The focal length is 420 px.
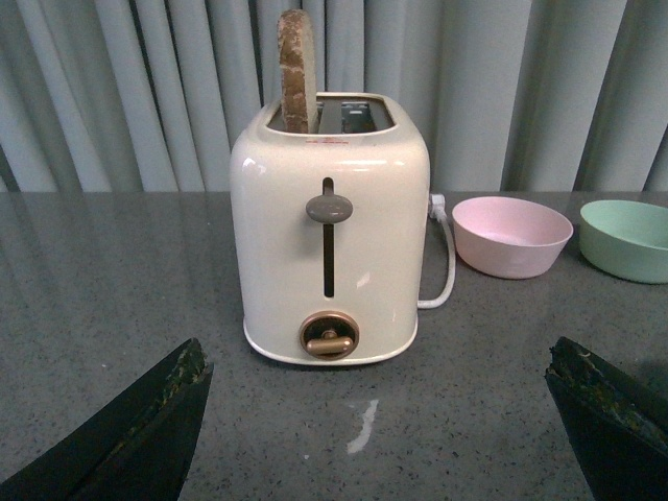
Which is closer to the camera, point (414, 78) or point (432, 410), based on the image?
point (432, 410)

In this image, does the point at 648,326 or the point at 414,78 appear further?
the point at 414,78

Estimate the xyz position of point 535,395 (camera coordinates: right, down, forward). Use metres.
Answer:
(0.138, 0.095, 0.282)

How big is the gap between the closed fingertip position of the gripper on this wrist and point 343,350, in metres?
0.16

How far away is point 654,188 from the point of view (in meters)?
0.62

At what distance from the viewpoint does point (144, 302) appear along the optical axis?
1.228ft

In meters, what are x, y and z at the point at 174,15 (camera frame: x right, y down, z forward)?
(-0.188, -0.286, 0.489)

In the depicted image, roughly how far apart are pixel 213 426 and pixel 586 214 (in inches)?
17.09

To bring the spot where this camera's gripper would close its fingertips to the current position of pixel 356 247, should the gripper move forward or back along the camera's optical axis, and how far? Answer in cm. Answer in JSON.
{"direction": "forward", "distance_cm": 14.1}

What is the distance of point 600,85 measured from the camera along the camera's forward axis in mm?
534

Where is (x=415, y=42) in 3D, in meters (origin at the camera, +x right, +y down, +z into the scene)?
(0.105, -0.274, 0.530)

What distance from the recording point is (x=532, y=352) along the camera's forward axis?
12.53 inches

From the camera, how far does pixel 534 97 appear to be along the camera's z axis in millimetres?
577

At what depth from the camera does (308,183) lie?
0.23m

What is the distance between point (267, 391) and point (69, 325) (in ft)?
0.63

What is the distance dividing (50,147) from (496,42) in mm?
623

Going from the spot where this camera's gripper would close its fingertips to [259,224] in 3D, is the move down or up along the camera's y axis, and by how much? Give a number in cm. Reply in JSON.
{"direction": "up", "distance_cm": 4.0}

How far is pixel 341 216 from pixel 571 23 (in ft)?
1.61

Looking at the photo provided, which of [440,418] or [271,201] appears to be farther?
[440,418]

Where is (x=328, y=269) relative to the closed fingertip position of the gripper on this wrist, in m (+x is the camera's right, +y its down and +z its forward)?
(-0.012, -0.013, 0.146)

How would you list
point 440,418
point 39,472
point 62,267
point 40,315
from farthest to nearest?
point 62,267 → point 40,315 → point 440,418 → point 39,472

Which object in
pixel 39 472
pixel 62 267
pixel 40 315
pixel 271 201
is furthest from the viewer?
pixel 62 267

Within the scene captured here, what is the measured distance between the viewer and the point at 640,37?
517 mm

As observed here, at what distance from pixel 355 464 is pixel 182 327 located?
0.18 metres

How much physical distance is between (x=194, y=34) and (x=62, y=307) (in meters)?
0.34

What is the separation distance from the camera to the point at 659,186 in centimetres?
62.4

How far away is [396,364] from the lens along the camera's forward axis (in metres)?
0.31
